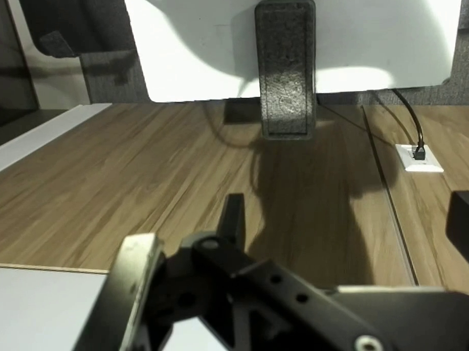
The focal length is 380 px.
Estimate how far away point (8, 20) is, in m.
1.322
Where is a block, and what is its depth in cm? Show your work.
Position in the image: (286, 70)
Edges: (258, 69), (315, 68)
Apparent size = √((315 − 258)² + (69 − 68)²) = 57 px
Real size ≈ 5.0 cm
Depth = focal length × real size / apparent size = 380 × 5.0 / 57 = 33.3 cm
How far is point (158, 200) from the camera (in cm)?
75.0
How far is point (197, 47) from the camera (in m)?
0.364
